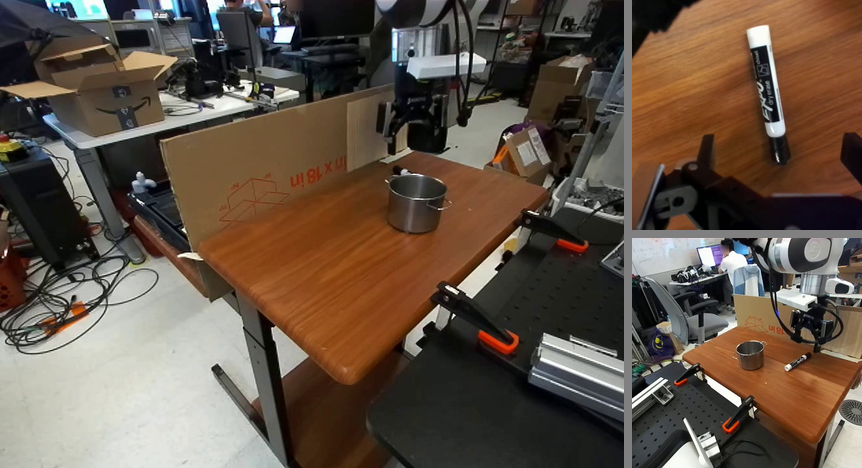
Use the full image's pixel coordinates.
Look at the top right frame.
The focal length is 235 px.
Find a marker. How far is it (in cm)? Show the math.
Location: (768, 89)
Opposite edges: (757, 26), (780, 165)
Apparent span = √((780 - 757)² + (165 - 26)²) = 141 px
Physical span ≈ 11.9 cm
Depth = focal length × physical span / apparent span = 235 × 11.9 / 141 = 19.8 cm
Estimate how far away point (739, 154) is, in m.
0.22
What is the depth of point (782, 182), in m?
0.22
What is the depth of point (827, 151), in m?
0.21
